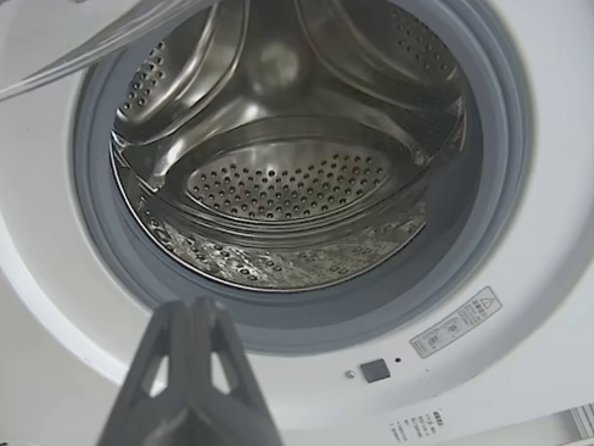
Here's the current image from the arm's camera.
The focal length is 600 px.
What's the depth of the surface at (41, 389) in this frame? Measure in centimetres.
54.2 centimeters
Camera-wise, the surface at (279, 115) or the surface at (478, 258), which is closer?
the surface at (478, 258)
depth from camera for the surface at (491, 73)
Measure in centimetres.
44.5 centimeters
